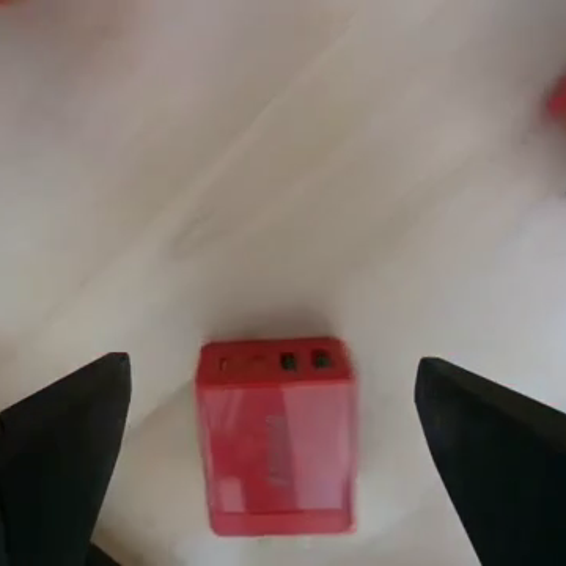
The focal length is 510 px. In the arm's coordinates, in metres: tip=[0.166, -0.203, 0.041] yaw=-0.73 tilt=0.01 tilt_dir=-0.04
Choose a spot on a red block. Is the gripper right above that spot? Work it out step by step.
Red block: pixel (275, 384)
Where the gripper would land: (254, 291)
Gap right in the image ≈ 0.005 m
Gap up in the image ≈ -0.017 m
Image right, in the arm's axes = (cos(yaw), sin(yaw)) = (cos(-0.73), sin(-0.73)) = (0.745, -0.667)
Image up, in the arm's axes = (-sin(yaw), cos(yaw)) = (0.667, 0.745)
Move = gap right × image right + gap up × image up = 0.005 × (0.745, -0.667) + (-0.017) × (0.667, 0.745) = (-0.008, -0.016) m
Target = tip + move = (0.166, -0.203) + (-0.008, -0.016) = (0.158, -0.219) m
Length of the move = √((-0.008)² + (-0.016)²) = 0.018 m
Lined up (within 0.02 m)? 0.018 < 0.02, so yes
